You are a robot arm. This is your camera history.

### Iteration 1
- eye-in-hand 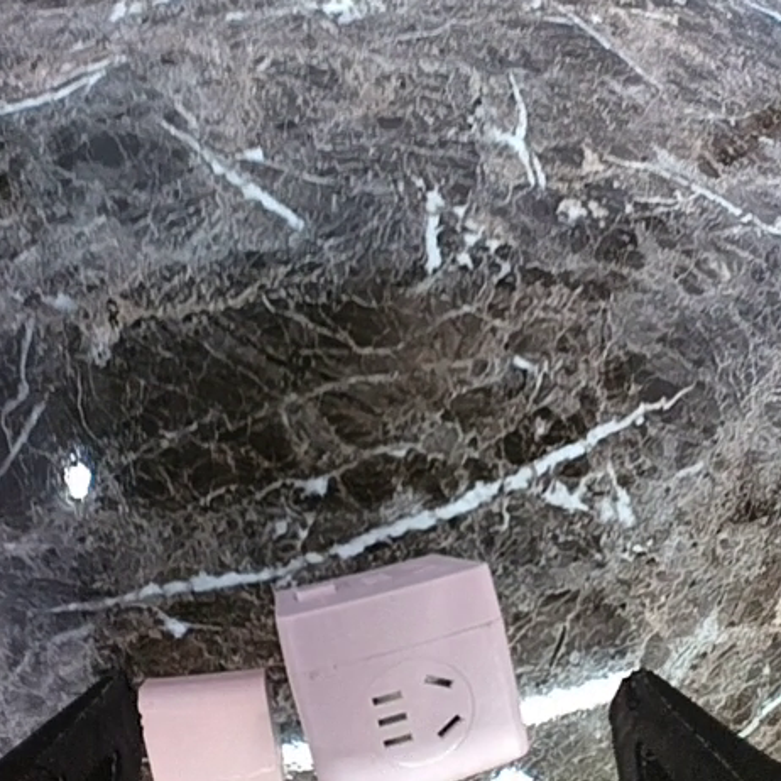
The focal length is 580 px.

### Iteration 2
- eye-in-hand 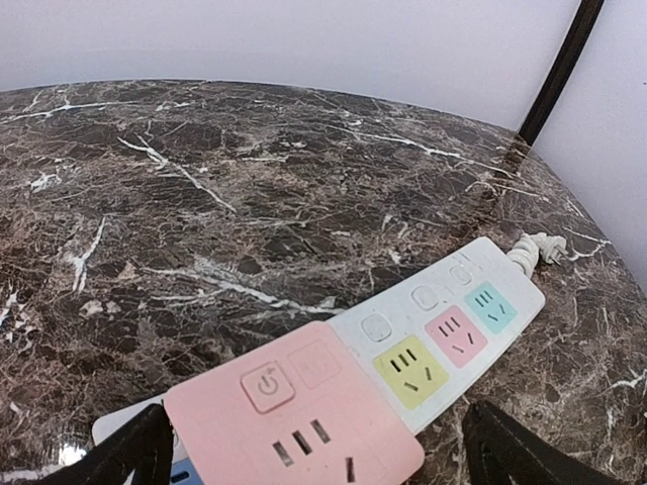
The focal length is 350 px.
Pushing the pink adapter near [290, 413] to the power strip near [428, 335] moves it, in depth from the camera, farther
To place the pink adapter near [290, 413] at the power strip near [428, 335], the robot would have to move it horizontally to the right in the image.
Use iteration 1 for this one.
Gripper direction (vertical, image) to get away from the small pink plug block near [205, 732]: up.
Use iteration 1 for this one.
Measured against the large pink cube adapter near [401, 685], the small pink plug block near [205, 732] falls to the left in the image.
